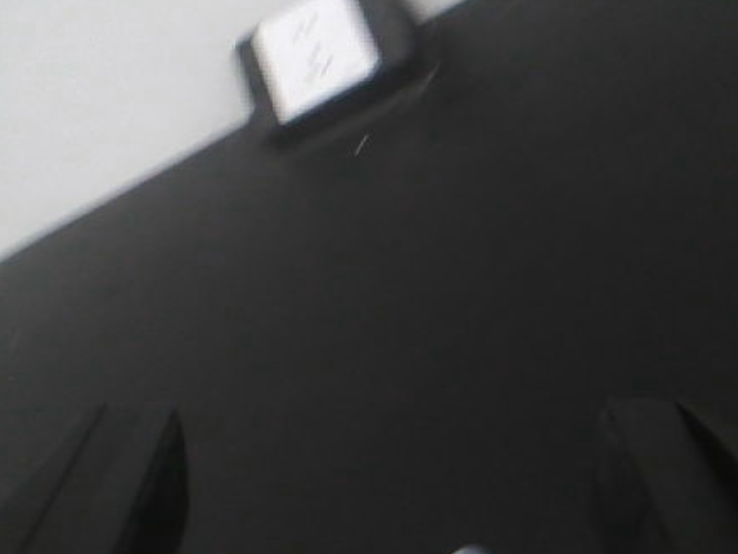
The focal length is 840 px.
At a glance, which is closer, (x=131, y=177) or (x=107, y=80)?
(x=107, y=80)

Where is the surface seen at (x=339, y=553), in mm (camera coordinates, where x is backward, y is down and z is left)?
(-376, 122, 13)

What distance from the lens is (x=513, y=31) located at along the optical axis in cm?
56.2

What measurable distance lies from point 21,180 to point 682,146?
0.639 meters

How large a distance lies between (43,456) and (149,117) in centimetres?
32.5

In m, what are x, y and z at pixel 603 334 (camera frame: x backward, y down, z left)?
(-0.368, 0.026, -0.104)

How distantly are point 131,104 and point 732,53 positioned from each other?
51.3cm

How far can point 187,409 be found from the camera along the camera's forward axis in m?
0.507

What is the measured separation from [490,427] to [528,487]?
0.037 m

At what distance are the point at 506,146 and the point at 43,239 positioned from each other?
50.7 centimetres

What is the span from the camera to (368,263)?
495 mm

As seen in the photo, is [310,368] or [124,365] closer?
[310,368]

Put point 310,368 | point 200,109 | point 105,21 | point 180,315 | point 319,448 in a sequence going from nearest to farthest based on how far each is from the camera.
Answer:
1. point 319,448
2. point 310,368
3. point 180,315
4. point 105,21
5. point 200,109

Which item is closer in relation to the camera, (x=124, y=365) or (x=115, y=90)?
(x=124, y=365)

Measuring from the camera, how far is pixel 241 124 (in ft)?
2.373

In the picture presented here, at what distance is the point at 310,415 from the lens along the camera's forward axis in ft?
1.450

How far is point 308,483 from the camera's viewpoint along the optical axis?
0.413 meters

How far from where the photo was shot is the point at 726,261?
355mm

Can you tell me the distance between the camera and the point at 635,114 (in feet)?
1.457

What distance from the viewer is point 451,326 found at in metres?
0.425

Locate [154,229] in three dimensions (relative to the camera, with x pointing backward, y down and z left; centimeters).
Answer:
(-68.6, -3.9, 17.5)

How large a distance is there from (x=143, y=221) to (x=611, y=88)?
1.356 ft

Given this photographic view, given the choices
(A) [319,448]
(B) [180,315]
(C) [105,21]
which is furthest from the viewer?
(C) [105,21]
